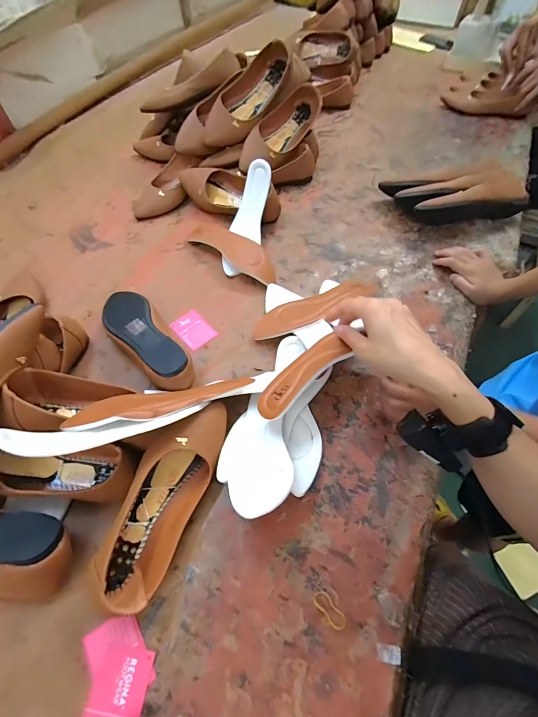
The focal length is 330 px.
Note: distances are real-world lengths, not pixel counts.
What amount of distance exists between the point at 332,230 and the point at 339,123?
447 millimetres

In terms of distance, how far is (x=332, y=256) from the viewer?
0.667 metres

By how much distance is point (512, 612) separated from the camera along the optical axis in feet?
1.265

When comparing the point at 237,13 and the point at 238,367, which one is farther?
the point at 237,13

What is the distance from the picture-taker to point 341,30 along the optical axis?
2.992 ft

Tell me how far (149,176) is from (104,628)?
0.857 meters

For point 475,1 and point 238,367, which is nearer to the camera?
point 238,367

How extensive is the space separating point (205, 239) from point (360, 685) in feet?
2.261

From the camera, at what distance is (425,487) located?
1.396 ft

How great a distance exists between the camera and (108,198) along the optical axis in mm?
767

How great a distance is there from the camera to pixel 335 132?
35.20 inches

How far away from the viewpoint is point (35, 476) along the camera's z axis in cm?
41.9

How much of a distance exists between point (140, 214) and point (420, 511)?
0.781 m

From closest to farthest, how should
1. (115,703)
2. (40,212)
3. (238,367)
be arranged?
(115,703), (238,367), (40,212)

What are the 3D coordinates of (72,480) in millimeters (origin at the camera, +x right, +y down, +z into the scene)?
(-256, 159, 424)

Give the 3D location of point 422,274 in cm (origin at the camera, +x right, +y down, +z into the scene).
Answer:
(29.2, -15.9, 62.1)

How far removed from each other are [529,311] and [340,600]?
143.6cm

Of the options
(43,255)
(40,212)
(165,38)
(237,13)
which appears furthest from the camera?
(237,13)

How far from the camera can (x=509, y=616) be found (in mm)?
382

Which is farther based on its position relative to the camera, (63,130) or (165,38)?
(165,38)

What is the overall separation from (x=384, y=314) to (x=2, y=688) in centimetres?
54.0

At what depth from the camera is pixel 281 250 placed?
65.8 cm

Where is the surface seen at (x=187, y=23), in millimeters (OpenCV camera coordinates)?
(-301, -1235, 1203)
